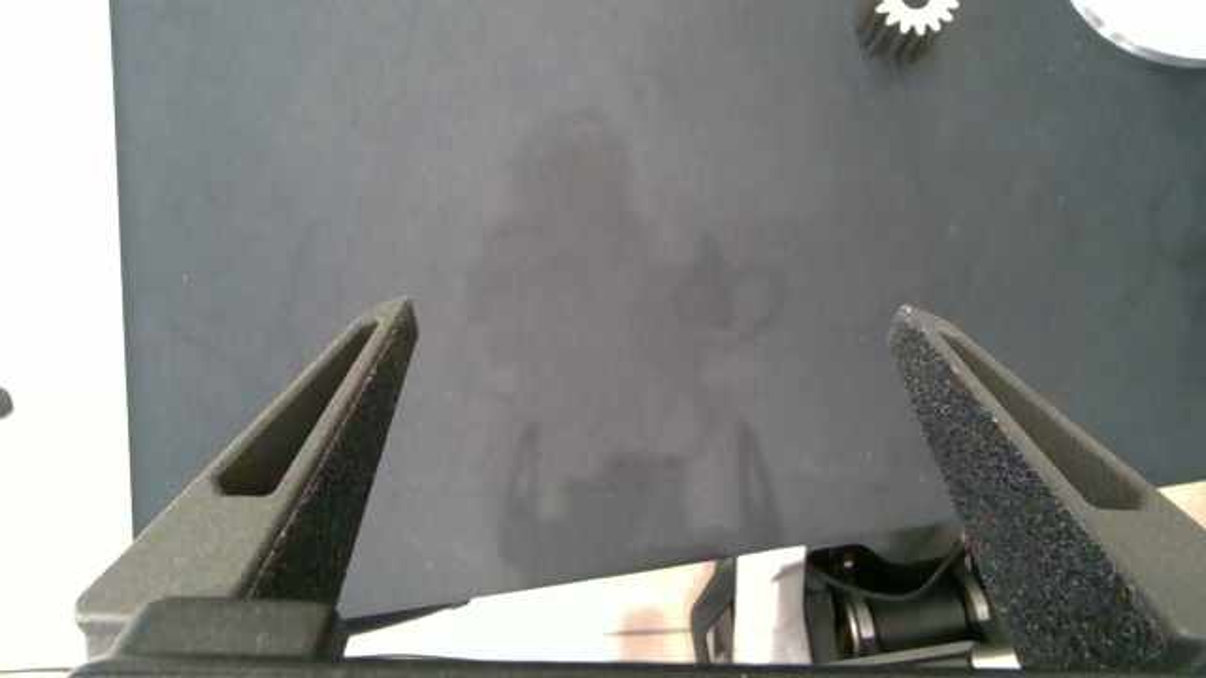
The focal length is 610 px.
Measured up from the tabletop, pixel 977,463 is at 214 millimetres.
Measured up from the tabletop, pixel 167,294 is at 0 millimetres.
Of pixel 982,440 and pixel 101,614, pixel 101,614 is higher.
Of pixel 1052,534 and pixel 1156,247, pixel 1156,247 is lower.
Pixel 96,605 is 249 millimetres above the tabletop.
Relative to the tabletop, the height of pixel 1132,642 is 240 millimetres.
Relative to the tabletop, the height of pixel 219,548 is 243 millimetres.
